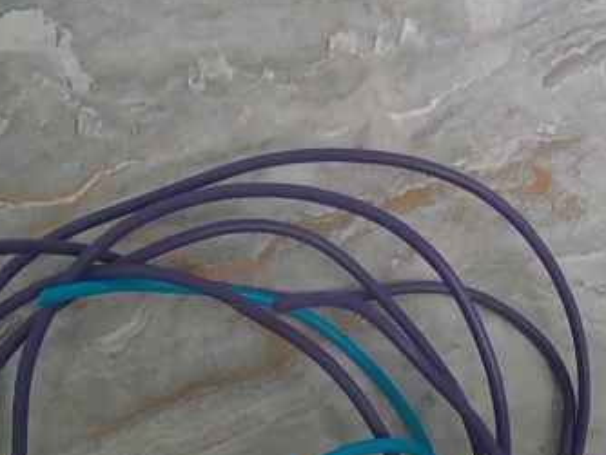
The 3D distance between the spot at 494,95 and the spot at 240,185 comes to 4.6 centimetres.
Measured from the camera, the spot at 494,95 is 12.1 centimetres away.
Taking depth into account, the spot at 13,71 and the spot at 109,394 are 5.1 centimetres apart.
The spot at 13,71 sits 11.0 centimetres from the camera.
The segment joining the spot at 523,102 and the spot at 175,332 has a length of 6.9 centimetres.
